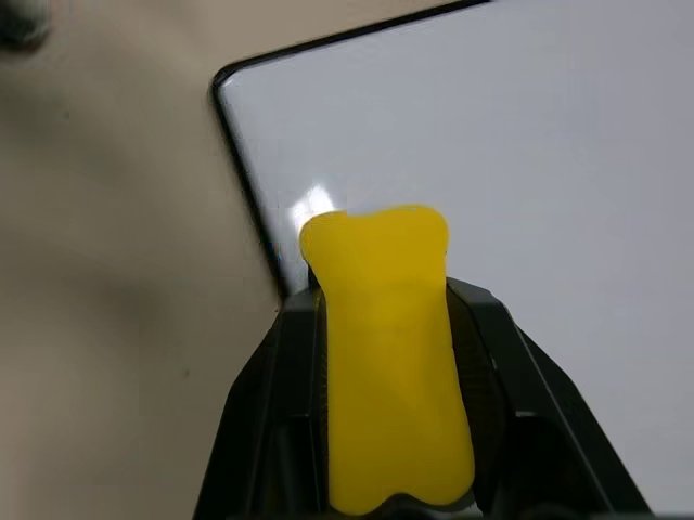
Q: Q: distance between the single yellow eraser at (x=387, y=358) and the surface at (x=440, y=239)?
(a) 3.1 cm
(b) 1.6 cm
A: (a) 3.1 cm
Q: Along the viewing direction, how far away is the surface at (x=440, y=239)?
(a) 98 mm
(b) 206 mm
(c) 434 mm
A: (a) 98 mm
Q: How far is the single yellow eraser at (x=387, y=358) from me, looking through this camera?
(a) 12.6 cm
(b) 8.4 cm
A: (b) 8.4 cm
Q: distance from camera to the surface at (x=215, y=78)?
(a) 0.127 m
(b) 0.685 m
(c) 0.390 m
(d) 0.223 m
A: (a) 0.127 m
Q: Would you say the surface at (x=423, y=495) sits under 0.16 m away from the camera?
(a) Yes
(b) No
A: (a) Yes
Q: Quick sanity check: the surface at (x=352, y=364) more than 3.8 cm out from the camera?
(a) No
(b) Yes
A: (b) Yes
